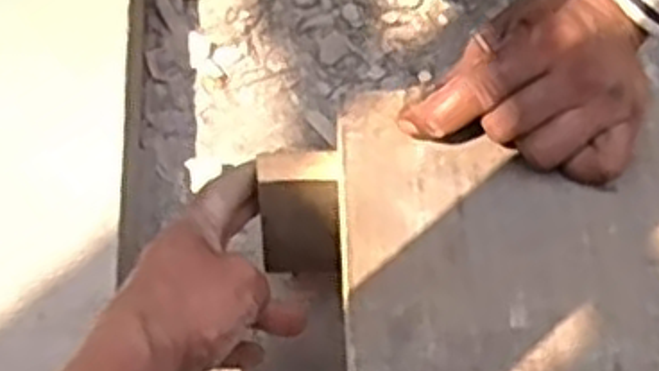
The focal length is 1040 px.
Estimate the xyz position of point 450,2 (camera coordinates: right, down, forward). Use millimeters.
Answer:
(91, -137, 786)

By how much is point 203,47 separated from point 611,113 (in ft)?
1.101

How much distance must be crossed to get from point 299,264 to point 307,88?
0.570 feet

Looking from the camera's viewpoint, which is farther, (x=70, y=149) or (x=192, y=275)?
(x=70, y=149)

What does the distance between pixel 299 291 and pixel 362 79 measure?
0.182 metres

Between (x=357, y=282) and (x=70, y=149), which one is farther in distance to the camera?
(x=70, y=149)

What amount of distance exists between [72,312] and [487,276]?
0.223m

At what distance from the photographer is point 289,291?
0.635 meters

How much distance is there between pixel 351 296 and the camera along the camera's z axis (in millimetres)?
479

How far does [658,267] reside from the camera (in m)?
0.492

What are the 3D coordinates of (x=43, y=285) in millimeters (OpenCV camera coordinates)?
(-155, 55, 566)

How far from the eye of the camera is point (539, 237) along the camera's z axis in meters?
0.503

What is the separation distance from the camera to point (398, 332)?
46.6 cm

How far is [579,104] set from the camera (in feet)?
1.647

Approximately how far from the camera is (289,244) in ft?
1.923

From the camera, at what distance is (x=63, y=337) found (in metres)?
0.546

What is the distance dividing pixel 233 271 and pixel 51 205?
6.62 inches

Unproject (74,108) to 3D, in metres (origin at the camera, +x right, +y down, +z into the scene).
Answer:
(-0.156, -0.047, 0.644)

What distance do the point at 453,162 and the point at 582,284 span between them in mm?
91

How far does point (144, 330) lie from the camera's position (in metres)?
0.435
